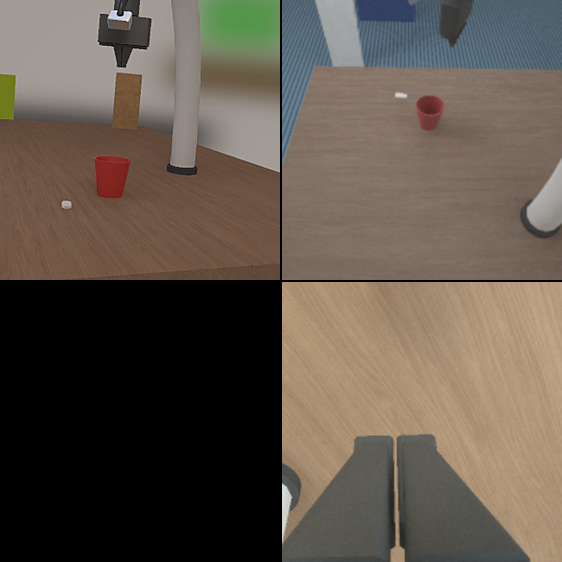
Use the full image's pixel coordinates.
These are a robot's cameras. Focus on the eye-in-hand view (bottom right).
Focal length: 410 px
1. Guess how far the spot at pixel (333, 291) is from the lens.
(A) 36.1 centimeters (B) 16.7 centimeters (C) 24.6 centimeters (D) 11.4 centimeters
A
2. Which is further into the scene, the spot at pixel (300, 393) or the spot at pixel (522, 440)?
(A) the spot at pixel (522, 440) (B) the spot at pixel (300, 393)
A
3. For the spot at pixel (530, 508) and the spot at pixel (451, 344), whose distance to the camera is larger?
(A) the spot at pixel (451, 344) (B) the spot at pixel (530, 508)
B
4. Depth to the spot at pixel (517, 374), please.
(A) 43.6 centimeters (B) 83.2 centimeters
A
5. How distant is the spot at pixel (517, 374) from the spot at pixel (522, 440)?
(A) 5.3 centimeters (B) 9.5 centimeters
B
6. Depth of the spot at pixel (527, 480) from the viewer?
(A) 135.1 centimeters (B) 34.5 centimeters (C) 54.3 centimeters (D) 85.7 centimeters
C
